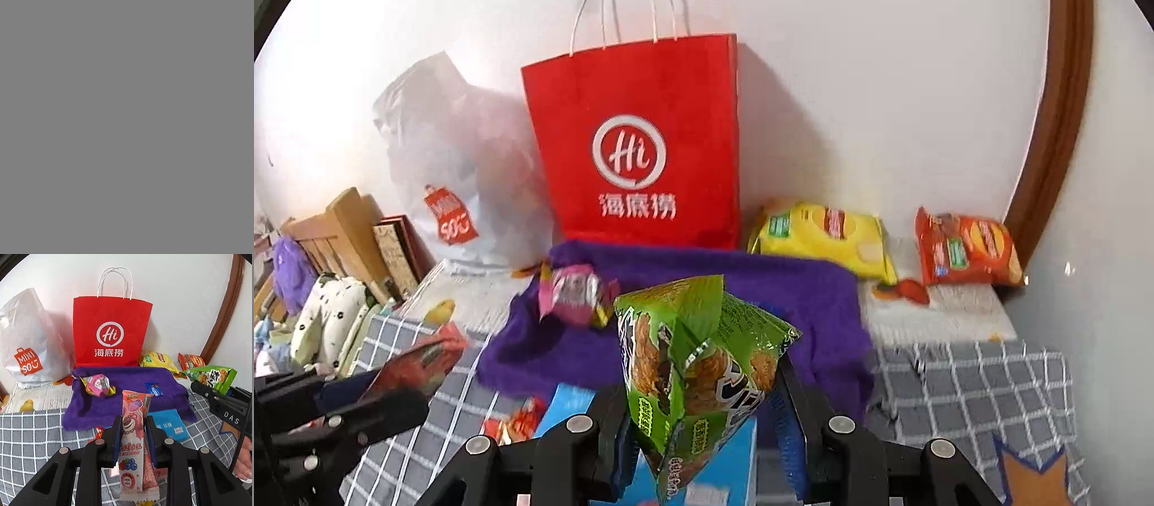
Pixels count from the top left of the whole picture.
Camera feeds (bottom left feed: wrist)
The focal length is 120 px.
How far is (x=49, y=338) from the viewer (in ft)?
0.89

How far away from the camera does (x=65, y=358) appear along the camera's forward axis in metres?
0.36

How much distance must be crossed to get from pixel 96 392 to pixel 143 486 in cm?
25.3

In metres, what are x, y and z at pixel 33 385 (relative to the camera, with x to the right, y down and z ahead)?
(-0.332, 0.012, 0.333)

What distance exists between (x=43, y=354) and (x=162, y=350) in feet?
1.67

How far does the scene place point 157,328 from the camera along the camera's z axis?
1.564 ft

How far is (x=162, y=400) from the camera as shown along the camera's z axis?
373 mm

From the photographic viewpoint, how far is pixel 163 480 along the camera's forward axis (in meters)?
0.19

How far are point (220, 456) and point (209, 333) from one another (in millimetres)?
630

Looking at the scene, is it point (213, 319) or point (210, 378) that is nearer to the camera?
point (210, 378)

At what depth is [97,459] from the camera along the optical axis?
0.06 meters

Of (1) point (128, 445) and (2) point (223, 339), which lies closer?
(1) point (128, 445)

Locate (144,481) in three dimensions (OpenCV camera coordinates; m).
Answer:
(0.013, 0.076, 0.065)

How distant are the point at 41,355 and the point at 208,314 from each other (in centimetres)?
74.2

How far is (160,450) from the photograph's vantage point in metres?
0.07

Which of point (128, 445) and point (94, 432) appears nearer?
point (128, 445)

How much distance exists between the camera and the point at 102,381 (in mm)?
306
